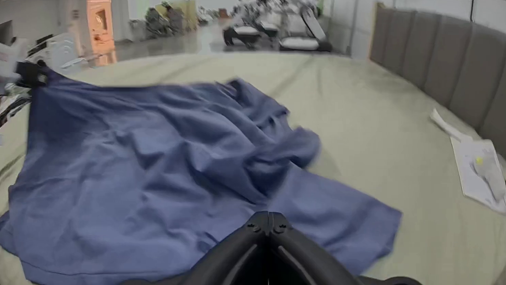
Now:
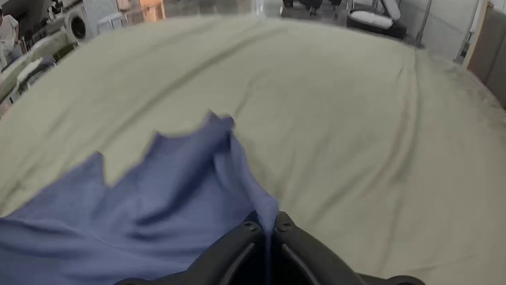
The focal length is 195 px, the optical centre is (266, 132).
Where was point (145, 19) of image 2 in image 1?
[98, 64]
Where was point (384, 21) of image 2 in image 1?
[310, 43]
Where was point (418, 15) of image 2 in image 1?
[346, 32]
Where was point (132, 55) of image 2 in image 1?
[110, 83]
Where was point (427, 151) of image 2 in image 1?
[285, 98]
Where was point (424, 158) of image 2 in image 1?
[281, 100]
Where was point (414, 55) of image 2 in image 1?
[309, 59]
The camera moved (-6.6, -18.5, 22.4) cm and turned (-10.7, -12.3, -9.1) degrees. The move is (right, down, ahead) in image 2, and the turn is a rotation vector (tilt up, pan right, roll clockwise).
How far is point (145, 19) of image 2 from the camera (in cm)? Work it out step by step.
In image 1: (98, 64)
Lens distortion: too large to triangulate
Estimated depth ≈ 341.2 cm
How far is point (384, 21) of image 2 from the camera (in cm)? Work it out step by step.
In image 1: (310, 43)
Lens distortion: too large to triangulate
Estimated depth ≈ 169.6 cm
